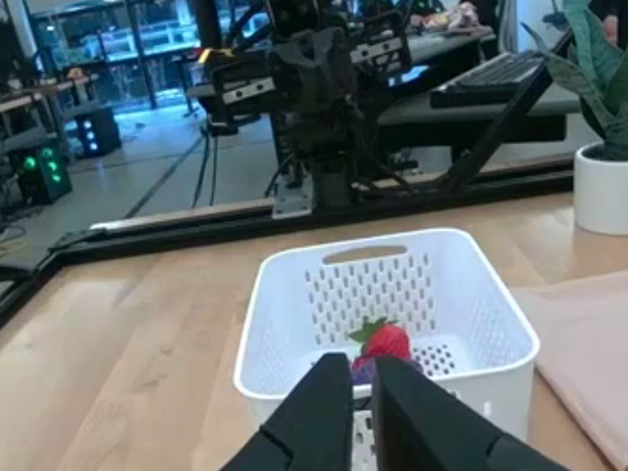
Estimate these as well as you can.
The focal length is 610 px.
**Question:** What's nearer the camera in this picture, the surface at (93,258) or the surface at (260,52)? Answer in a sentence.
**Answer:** That would be the surface at (260,52).

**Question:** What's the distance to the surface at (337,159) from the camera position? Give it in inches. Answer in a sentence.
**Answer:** The camera is 29.1 inches from the surface at (337,159).

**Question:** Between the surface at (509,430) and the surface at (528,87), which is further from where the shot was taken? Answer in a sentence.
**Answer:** The surface at (528,87) sits farther back.

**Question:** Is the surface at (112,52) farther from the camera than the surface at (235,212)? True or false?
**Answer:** true

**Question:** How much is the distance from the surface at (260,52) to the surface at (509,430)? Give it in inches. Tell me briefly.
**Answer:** 16.7 inches

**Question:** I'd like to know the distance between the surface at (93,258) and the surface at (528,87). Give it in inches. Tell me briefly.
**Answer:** Close to 21.9 inches.

